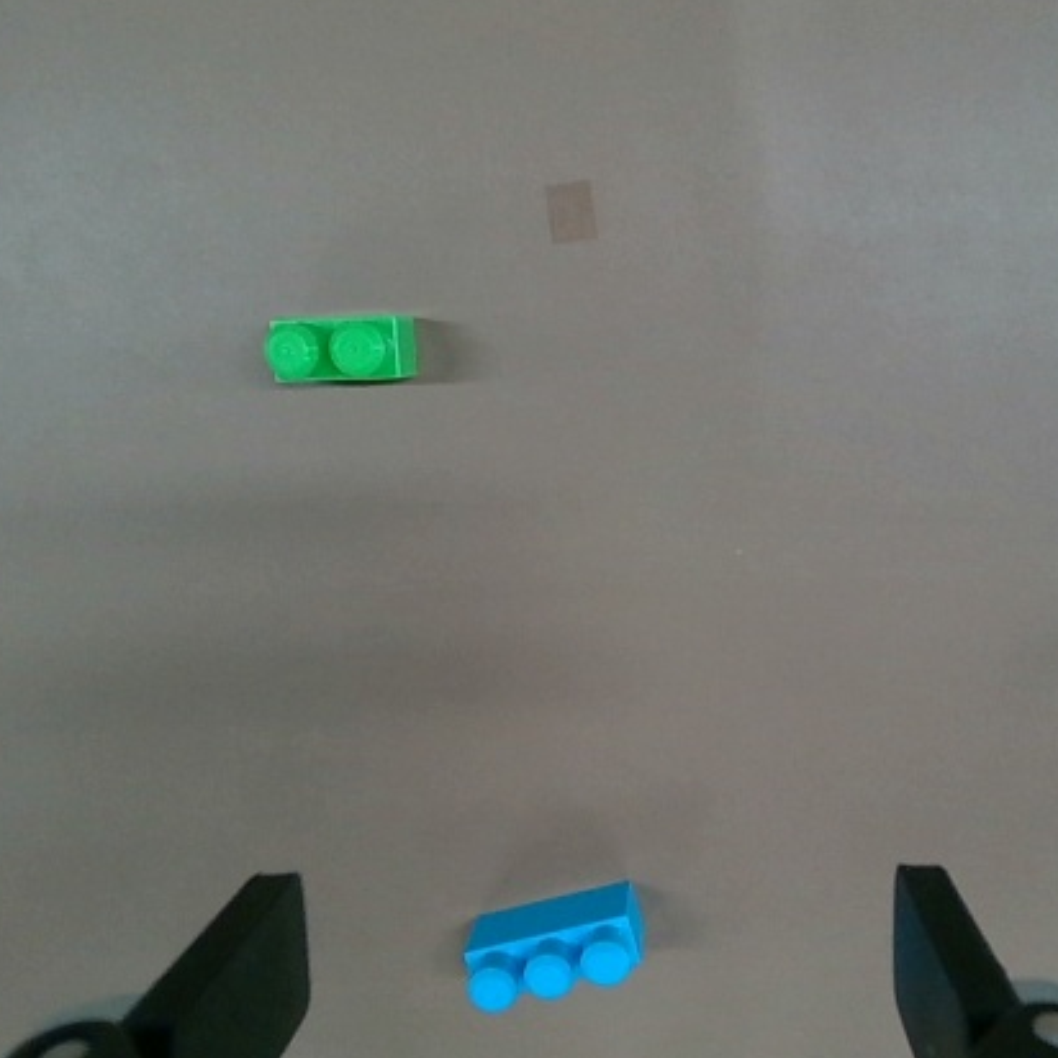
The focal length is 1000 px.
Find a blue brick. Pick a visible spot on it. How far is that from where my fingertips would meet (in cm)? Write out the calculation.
Where the fingertips would meet: pixel (605, 888), depth ~ 16.4 cm
Blue brick: pixel (537, 948), depth ~ 54.9 cm
Ahead = object depth - fingertip depth = 54.9 - 16.4 = 38.5 cm
Right of the fingertips ~ -6.2 cm
Down from the fingertips ~ 18.0 cm
Straight-line distance = sqrt(ahead**2 + right**2 + down**2) = sqrt(38.5**2 + (-6.2)**2 + 18.0**2) = 42.9 cm
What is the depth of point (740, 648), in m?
0.559
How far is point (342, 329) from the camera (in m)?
0.485
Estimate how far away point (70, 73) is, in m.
0.504
